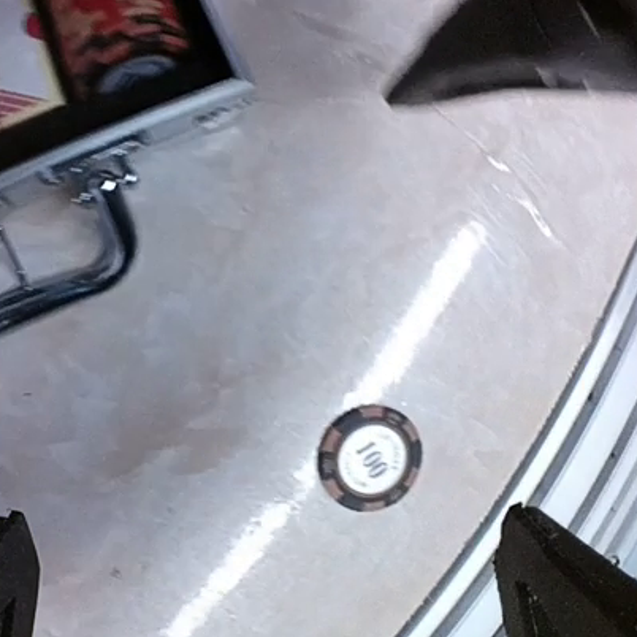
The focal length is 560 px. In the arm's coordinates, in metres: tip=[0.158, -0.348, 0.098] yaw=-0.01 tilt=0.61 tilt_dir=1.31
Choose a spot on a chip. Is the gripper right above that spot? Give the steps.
Chip: at (369, 450)
Where the gripper would land: (216, 457)
Offset right in the picture ~ 0.055 m
Offset up in the picture ~ -0.001 m
Picture right, in the arm's axes = (cos(yaw), sin(yaw)) = (cos(-0.01), sin(-0.01)) = (1.000, -0.010)
Picture up, in the arm's axes = (-sin(yaw), cos(yaw)) = (0.010, 1.000)
Move = offset right * picture right + offset up * picture up = 0.055 * (1.000, -0.010) + (-0.001) * (0.010, 1.000) = (0.055, -0.002) m
Target = tip + move = (0.158, -0.348) + (0.055, -0.002) = (0.213, -0.350) m
Distance to move = sqrt(0.055**2 + (-0.002)**2) = 0.055 m
Lined up (within 0.02 m)? 0.055 >= 0.02, so no
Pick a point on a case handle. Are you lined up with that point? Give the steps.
Case handle: at (24, 303)
Where the gripper would land: (216, 457)
Offset right in the picture ~ -0.064 m
Offset up in the picture ~ 0.053 m
Picture right, in the arm's axes = (cos(yaw), sin(yaw)) = (cos(-0.01), sin(-0.01)) = (1.000, -0.010)
Picture up, in the arm's axes = (-sin(yaw), cos(yaw)) = (0.010, 1.000)
Move = offset right * picture right + offset up * picture up = -0.064 * (1.000, -0.010) + 0.053 * (0.010, 1.000) = (-0.063, 0.054) m
Target = tip + move = (0.158, -0.348) + (-0.063, 0.054) = (0.095, -0.294) m
Distance to move = sqrt((-0.063)**2 + 0.054**2) = 0.083 m
Lined up (within 0.02 m)? 0.083 >= 0.02, so no
